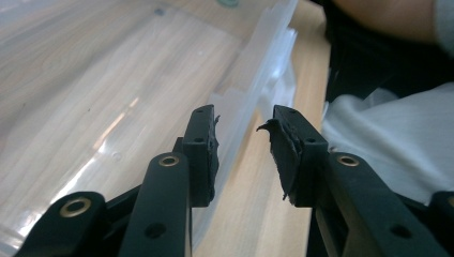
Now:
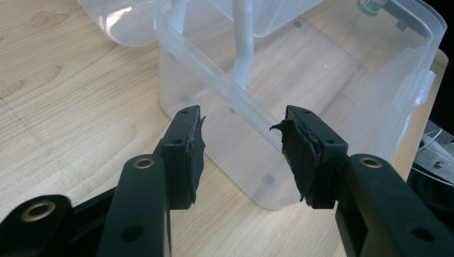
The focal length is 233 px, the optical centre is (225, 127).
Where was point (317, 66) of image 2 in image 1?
[190, 56]
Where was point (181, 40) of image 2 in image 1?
out of view
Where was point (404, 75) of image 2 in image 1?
[267, 42]
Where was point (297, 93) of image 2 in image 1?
[165, 96]
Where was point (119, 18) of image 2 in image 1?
out of view
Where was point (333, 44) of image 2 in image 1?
[208, 25]
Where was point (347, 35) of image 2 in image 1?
[224, 13]
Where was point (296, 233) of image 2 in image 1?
out of view
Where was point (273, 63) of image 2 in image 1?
[128, 66]
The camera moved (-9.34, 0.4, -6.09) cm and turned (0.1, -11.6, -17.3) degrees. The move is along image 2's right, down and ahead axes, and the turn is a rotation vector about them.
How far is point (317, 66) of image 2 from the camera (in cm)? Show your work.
Match in image 1: (190, 56)
Lens distortion: small
With the camera's turn undone = (190, 56) rotated by (-0.1, 11.6, 17.3) degrees = (259, 56)
Disparity in x = 259 − 317 = -58 px
Pixels from centre = 259 − 225 = 34 px
Depth = (focal length × move right − pixels from centre × move ahead) ÷ disparity = (233 × (-9.34) − 34 × (-6.09)) ÷ (-58) = (-2176.22 − (-207.06)) ÷ (-58) = -1969.16 ÷ (-58) = 34.0 cm
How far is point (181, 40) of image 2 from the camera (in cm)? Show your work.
Match in image 1: out of view, so can't triangulate
Depth by eye ≈ 14.9 cm
